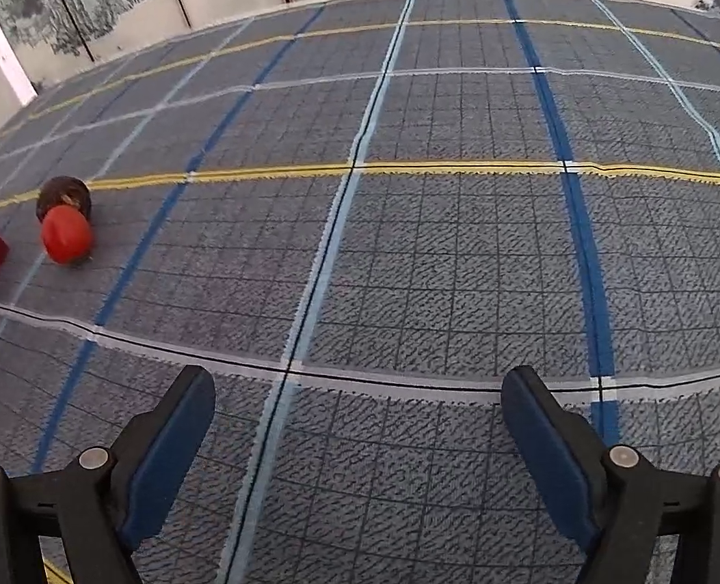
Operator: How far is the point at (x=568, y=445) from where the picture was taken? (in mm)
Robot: 76 mm
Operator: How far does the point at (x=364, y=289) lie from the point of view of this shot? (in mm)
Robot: 157 mm
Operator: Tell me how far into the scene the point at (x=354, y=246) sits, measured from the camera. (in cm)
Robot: 17.1 cm
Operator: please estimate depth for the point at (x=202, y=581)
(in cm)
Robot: 10.2 cm
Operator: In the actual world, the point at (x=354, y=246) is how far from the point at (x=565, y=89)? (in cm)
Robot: 17.1 cm
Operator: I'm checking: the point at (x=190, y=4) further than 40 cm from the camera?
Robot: Yes
